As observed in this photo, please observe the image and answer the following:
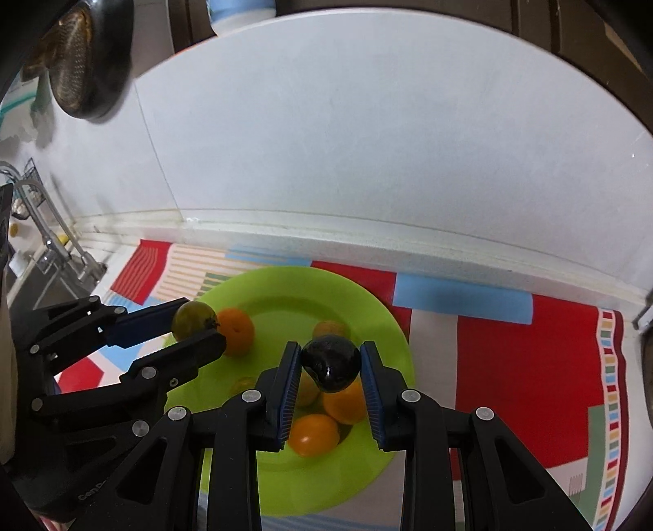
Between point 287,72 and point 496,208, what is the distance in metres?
0.201

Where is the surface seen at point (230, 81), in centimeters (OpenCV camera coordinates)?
(-8.1, -16.2, 14.4)

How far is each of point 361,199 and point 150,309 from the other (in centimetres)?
18.4

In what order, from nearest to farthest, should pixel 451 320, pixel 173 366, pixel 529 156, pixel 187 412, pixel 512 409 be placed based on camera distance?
1. pixel 187 412
2. pixel 173 366
3. pixel 529 156
4. pixel 512 409
5. pixel 451 320

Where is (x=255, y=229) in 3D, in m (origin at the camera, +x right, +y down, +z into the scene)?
(-0.080, -0.055, 0.257)

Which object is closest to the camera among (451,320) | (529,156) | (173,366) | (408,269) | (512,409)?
(173,366)

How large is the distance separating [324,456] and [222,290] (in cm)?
17.7

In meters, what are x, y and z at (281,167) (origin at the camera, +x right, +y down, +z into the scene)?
(-0.043, -0.101, 0.205)

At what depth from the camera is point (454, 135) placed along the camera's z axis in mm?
144

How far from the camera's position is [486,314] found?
210mm

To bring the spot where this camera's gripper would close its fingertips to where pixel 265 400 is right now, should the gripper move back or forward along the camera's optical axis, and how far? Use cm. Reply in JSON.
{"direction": "back", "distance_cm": 5.3}

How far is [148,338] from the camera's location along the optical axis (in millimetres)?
115

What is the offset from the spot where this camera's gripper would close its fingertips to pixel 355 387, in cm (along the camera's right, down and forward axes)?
(1.5, 3.4, 2.5)

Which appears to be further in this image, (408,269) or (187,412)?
(408,269)

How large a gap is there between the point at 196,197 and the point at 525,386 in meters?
0.397

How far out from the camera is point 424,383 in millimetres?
182

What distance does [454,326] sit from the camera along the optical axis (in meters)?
0.211

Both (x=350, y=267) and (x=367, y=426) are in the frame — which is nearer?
(x=367, y=426)

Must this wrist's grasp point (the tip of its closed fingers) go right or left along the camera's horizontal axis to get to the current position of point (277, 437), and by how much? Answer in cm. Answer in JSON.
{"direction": "left", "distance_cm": 1.7}

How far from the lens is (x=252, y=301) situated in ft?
0.759

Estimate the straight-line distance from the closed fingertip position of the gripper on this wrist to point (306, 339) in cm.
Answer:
8.6

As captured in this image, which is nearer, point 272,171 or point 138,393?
point 138,393

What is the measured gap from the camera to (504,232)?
0.625ft

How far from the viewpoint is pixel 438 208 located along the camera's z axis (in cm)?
19.7

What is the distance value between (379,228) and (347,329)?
0.097 meters

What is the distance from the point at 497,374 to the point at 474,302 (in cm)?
7.5

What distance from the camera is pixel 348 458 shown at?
13.8 cm
